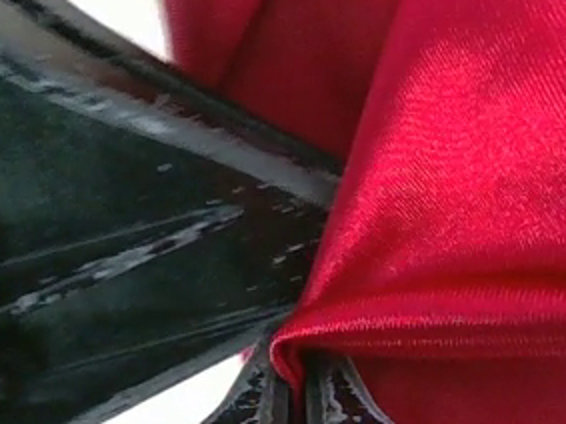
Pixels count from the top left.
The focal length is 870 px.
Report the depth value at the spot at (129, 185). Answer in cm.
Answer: 12.9 cm
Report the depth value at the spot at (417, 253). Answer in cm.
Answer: 11.7 cm
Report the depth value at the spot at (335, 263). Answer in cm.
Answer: 12.2 cm
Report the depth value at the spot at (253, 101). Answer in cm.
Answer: 15.7 cm
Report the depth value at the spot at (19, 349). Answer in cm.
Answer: 13.3 cm
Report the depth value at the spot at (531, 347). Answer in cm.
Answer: 10.7 cm
